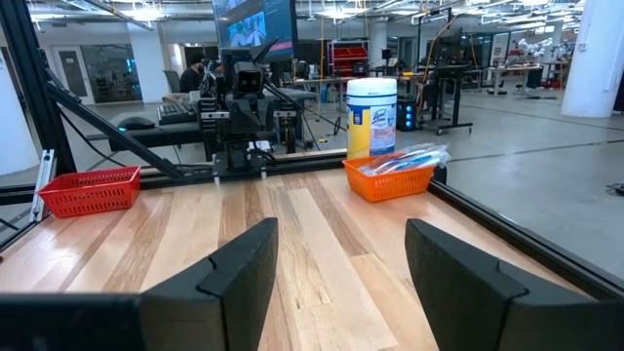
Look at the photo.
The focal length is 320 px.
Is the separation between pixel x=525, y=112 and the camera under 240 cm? Nope
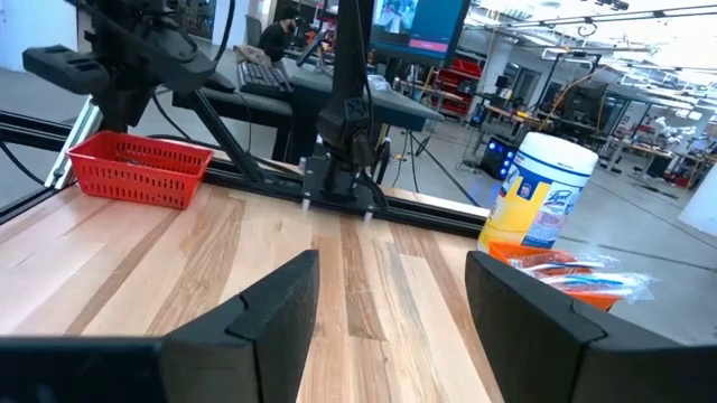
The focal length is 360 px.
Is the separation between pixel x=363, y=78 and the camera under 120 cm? Yep
